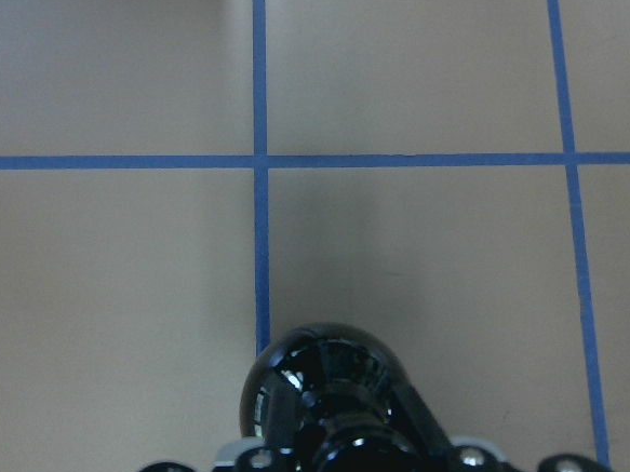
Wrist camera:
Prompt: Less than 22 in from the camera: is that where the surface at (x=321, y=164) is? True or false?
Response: True

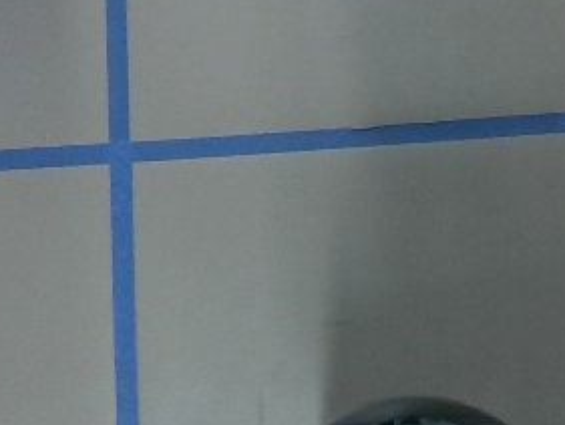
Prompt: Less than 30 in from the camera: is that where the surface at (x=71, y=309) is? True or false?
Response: True

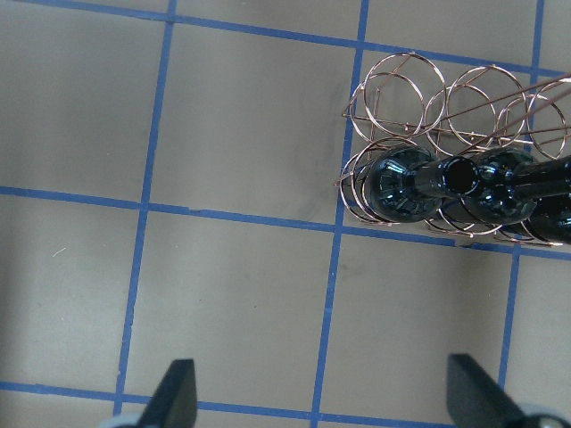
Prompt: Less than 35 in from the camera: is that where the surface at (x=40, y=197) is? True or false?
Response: True

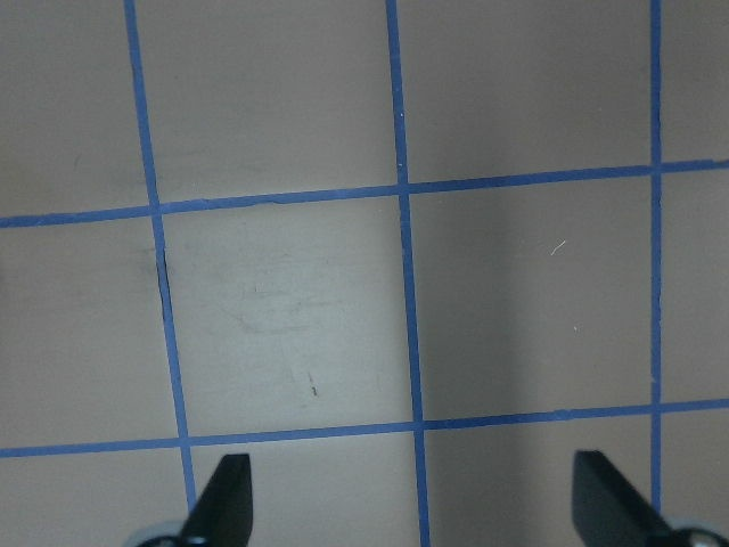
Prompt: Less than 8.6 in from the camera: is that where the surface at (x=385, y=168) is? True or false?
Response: False

